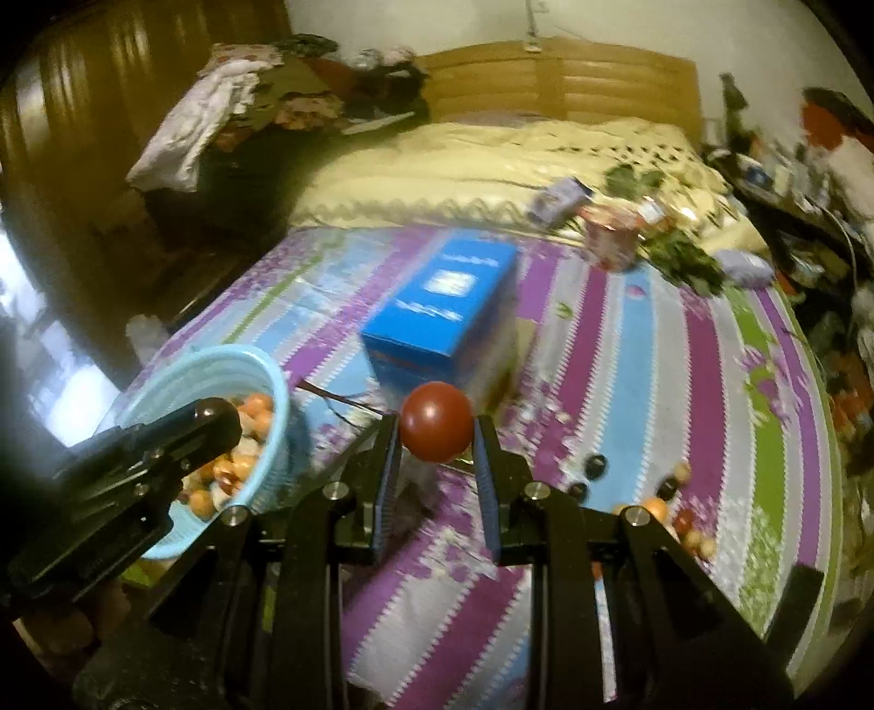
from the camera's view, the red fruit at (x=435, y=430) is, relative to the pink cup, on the left.
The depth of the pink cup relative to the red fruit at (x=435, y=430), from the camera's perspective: farther.
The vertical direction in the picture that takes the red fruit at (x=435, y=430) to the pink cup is up.
